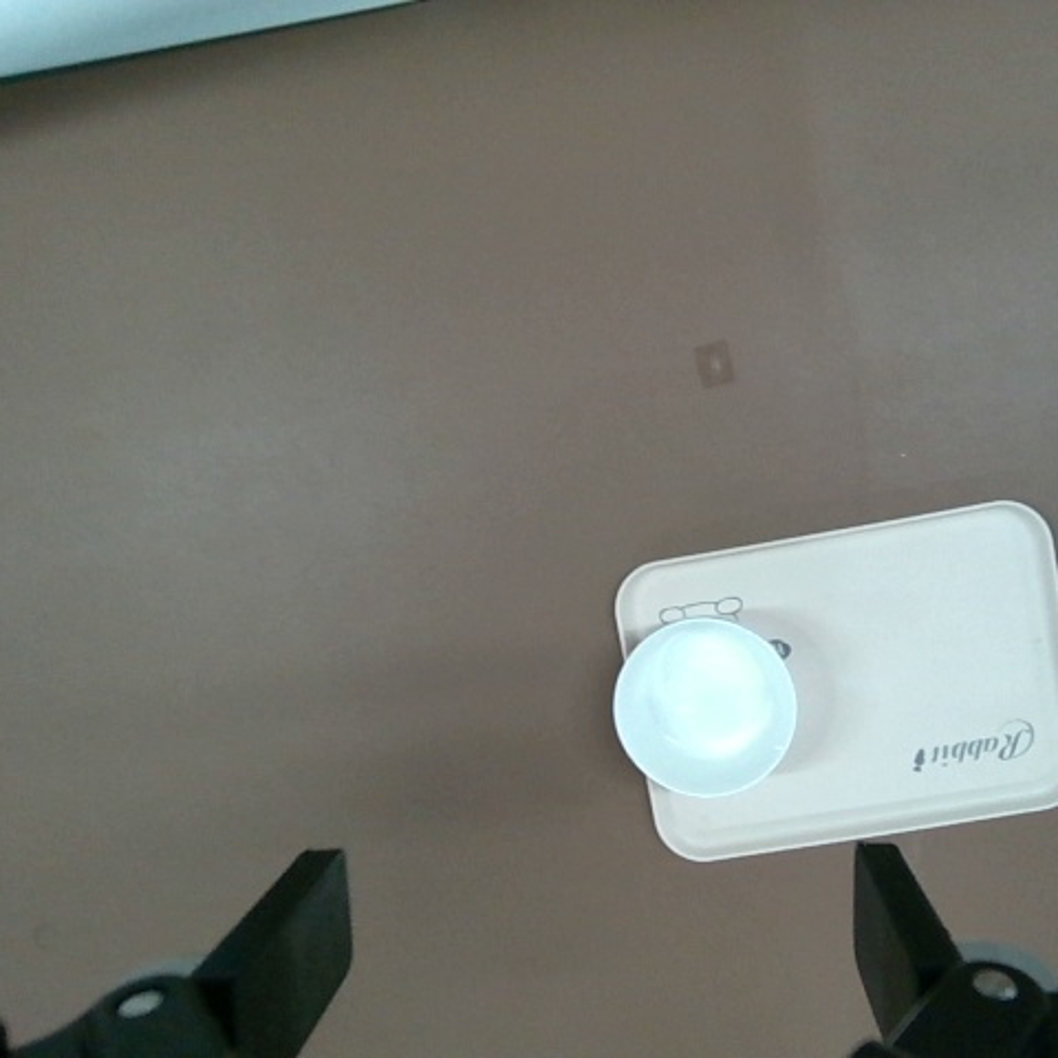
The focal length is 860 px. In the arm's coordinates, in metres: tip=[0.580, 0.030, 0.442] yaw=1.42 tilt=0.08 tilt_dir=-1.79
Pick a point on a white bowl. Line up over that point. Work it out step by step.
White bowl: at (708, 706)
Going straight down, the gripper lands at: (697, 573)
Gap right in the picture ≈ 0.006 m
Gap up in the picture ≈ -0.092 m
Picture right, in the arm's axes = (cos(yaw), sin(yaw)) = (cos(1.42), sin(1.42)) = (0.150, 0.989)
Picture up, in the arm's axes = (-sin(yaw), cos(yaw)) = (-0.989, 0.150)
Move = gap right × picture right + gap up × picture up = 0.006 × (0.150, 0.989) + (-0.092) × (-0.989, 0.150) = (0.092, -0.008) m
Target = tip + move = (0.580, 0.030) + (0.092, -0.008) = (0.672, 0.022) m
Distance to move = √(0.092² + (-0.008)²) = 0.092 m
Lined up to begin with (within 0.02 m)? 0.092 ≥ 0.02, so no
